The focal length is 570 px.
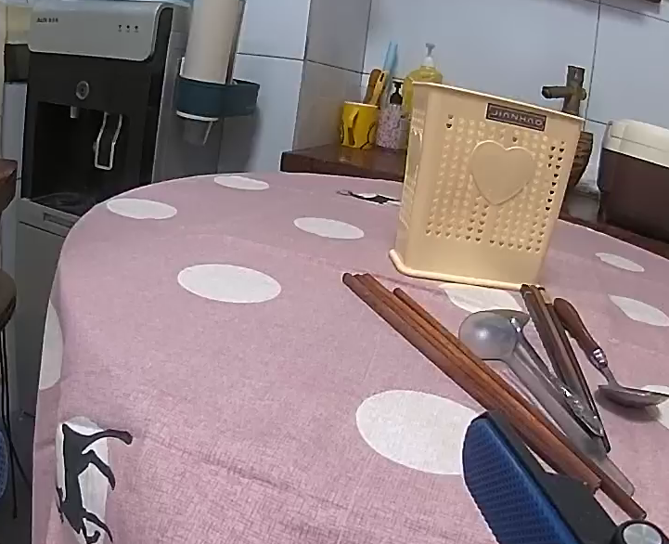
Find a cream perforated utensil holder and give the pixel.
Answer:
(484, 184)

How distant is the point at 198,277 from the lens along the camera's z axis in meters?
0.382

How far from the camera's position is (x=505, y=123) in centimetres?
42.4

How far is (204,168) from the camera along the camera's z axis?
113.0 cm

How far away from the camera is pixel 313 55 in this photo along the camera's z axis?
110.7 centimetres

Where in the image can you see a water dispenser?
(104, 100)

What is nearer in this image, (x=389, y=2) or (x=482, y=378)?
(x=482, y=378)

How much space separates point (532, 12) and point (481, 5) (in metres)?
0.131

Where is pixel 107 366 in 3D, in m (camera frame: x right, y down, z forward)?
(-0.108, 0.046, 0.256)

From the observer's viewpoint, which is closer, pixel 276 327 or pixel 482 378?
pixel 482 378

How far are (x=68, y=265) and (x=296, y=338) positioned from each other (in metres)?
0.168

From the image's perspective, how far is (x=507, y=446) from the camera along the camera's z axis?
10.4cm

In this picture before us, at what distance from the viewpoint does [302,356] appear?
30.2 cm

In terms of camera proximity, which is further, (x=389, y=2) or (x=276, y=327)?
(x=389, y=2)

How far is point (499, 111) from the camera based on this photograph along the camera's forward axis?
16.54 inches

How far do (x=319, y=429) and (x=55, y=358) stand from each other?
0.544 ft

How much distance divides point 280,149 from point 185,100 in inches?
10.12

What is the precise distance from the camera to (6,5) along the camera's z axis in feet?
2.885

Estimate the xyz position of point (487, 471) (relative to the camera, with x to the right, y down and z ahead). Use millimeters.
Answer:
(32, 40, 108)

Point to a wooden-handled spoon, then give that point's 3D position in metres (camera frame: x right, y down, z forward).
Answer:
(632, 396), at (0.177, 0.072, 0.296)
